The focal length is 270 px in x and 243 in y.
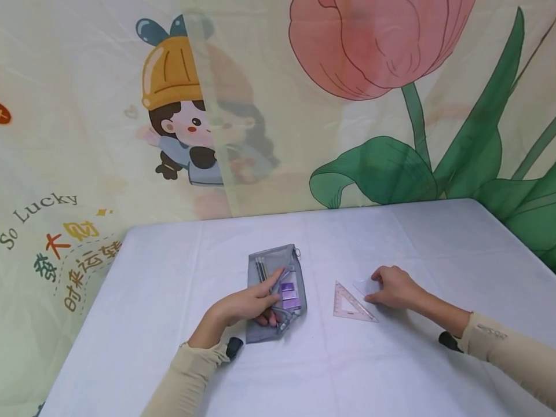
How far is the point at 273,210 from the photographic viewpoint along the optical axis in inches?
30.09

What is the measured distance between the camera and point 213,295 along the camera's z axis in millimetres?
589

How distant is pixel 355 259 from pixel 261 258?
22.4cm

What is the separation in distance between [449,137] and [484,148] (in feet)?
0.532

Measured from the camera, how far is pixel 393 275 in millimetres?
519

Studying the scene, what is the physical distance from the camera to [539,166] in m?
0.610

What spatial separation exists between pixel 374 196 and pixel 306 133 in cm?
29.5

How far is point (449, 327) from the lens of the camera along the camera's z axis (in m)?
0.417

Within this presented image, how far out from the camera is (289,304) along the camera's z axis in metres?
0.543

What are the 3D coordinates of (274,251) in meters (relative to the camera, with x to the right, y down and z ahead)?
(-0.007, 0.114, 0.643)

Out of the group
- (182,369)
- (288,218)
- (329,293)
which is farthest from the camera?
(288,218)

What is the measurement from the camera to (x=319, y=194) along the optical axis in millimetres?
723

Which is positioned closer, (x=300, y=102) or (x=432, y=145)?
(x=300, y=102)

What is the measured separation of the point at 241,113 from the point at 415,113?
1.125 ft

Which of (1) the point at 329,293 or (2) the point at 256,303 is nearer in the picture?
(2) the point at 256,303

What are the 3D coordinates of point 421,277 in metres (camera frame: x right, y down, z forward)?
(0.317, 0.169, 0.597)

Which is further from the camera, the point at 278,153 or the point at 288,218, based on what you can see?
the point at 288,218

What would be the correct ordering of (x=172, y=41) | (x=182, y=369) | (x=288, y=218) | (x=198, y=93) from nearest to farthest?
(x=182, y=369)
(x=172, y=41)
(x=198, y=93)
(x=288, y=218)

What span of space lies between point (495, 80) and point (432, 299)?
47.5 centimetres

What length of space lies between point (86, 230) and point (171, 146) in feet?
1.053

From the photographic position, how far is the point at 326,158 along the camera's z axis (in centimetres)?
61.7

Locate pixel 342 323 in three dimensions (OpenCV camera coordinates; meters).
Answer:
(0.123, 0.247, 0.521)

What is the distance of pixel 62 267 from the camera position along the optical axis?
2.105ft
